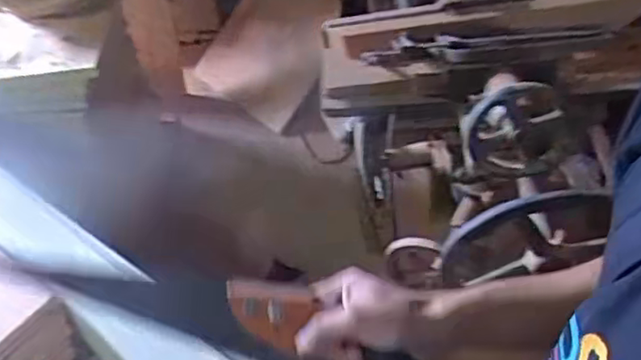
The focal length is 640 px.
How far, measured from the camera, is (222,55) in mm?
2248

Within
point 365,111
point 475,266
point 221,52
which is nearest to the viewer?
point 475,266

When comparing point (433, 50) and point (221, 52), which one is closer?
point (433, 50)

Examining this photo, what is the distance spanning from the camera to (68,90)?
1.473m

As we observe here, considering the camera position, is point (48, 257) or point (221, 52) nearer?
point (48, 257)

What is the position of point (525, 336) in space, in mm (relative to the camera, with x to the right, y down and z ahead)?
(157, 120, 491)

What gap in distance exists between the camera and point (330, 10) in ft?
7.525

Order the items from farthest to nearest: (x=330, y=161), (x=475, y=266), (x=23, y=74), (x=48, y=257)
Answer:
1. (x=330, y=161)
2. (x=48, y=257)
3. (x=23, y=74)
4. (x=475, y=266)

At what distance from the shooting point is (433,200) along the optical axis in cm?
170.5

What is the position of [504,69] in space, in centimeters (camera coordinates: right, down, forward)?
(27.7, -16.8, 96.6)

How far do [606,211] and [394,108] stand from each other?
14.17 inches

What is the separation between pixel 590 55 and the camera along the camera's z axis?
3.236 feet

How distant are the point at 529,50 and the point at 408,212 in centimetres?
81.6

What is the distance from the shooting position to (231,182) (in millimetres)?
1788

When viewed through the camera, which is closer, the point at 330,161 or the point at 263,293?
the point at 263,293

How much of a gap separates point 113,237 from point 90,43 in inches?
20.07

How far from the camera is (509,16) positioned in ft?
3.444

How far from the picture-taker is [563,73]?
3.251ft

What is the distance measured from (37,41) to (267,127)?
72.1 cm

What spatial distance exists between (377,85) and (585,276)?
59.0 cm

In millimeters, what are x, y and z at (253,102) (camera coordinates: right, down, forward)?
(-207, -242, 1989)

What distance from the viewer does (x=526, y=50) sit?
957mm

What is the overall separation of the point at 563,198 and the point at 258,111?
1.314 metres
